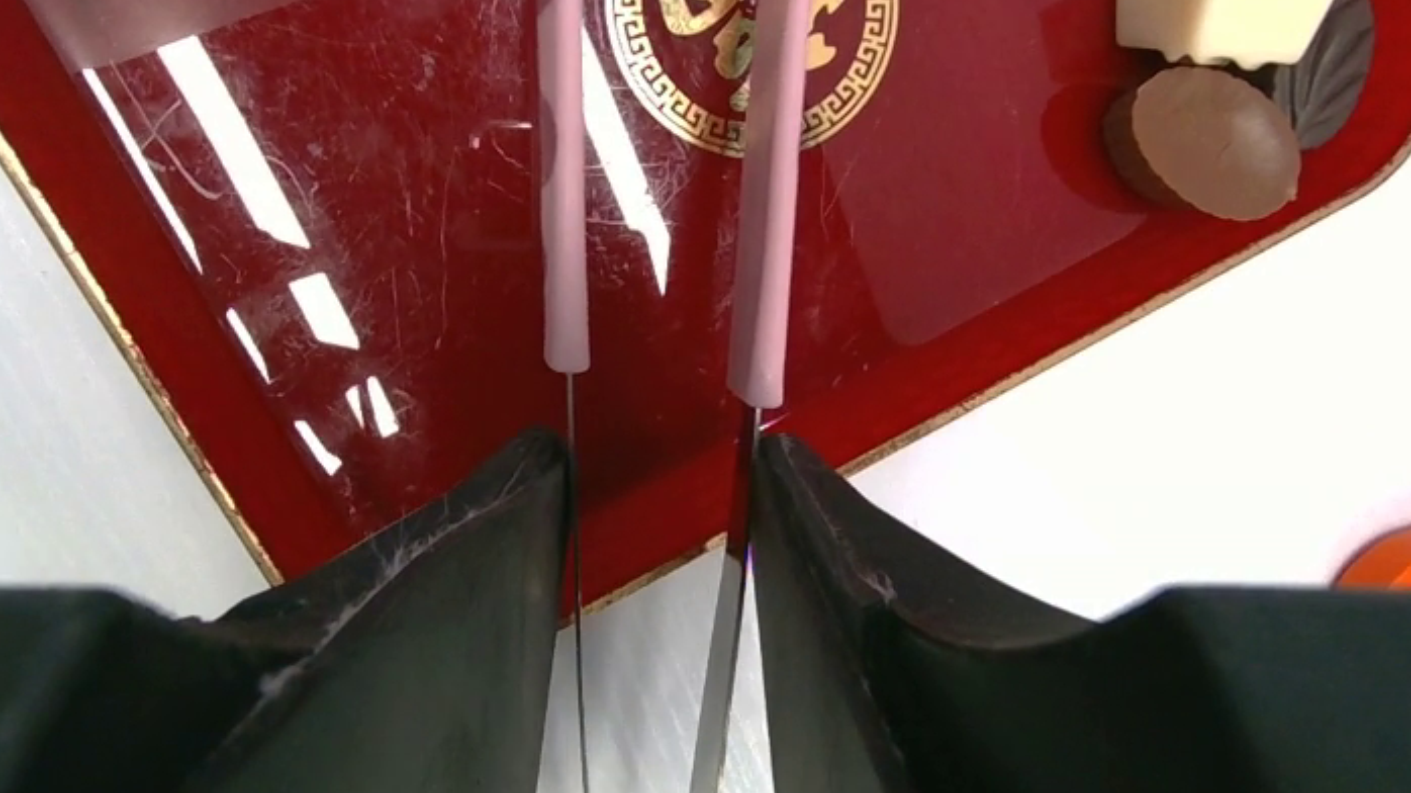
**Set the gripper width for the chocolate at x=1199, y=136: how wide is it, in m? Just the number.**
0.025

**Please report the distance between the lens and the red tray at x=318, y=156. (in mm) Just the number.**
150

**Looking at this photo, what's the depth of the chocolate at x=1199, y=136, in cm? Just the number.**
16.1

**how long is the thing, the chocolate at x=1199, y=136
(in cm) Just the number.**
3.6

